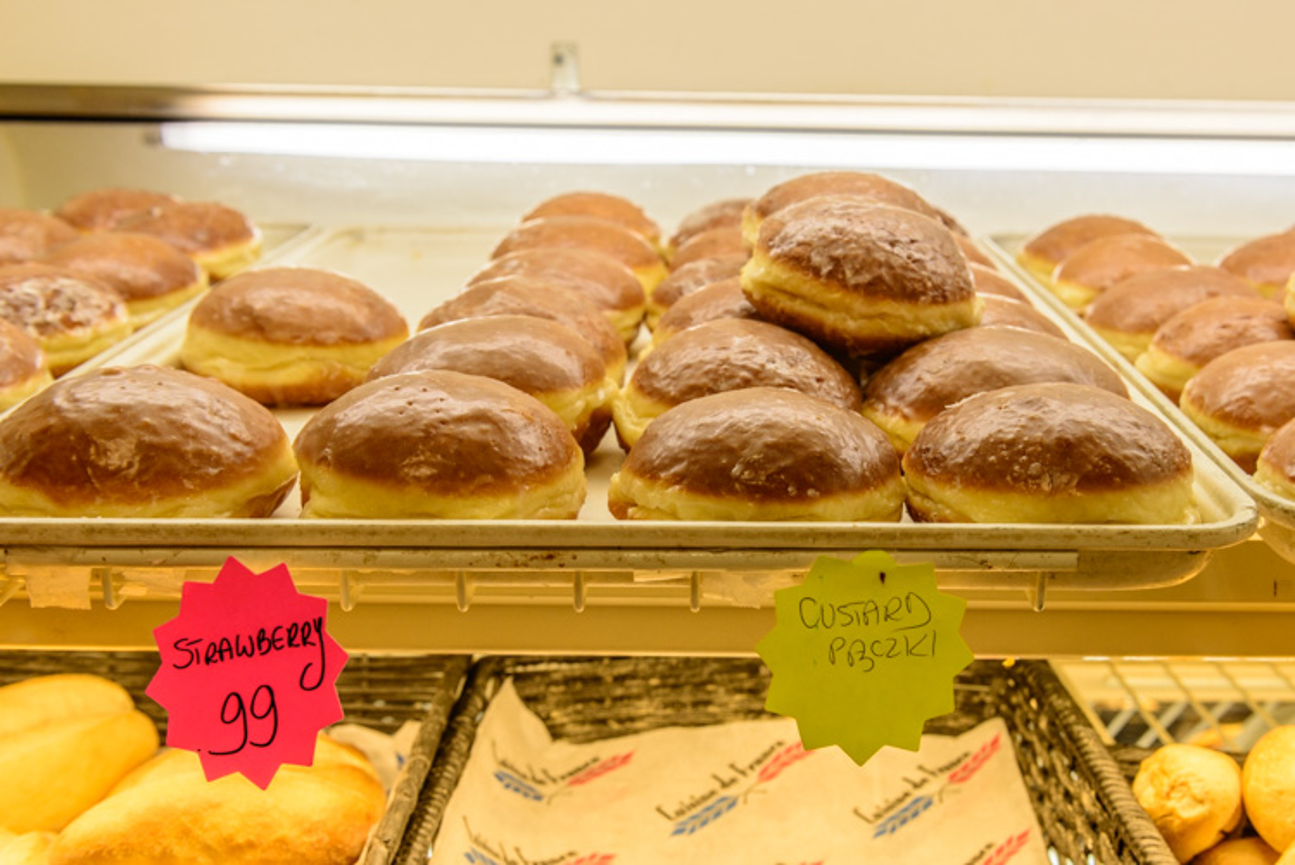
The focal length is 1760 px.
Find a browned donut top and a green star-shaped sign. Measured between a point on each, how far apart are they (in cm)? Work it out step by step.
Browned donut top: at (1048, 442), depth ≈ 59.2 cm
Green star-shaped sign: at (864, 653), depth ≈ 55.2 cm
Offset in the image plane ≈ 9.4 cm
Depth offset = 59.2 - 55.2 = 4.0 cm
Total distance = √(offset in the image plane² + depth offset²) = √(9.4² + 4.0²) = 10.2 cm
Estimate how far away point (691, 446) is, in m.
0.605
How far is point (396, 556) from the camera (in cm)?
56.0
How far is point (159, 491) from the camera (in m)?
0.601
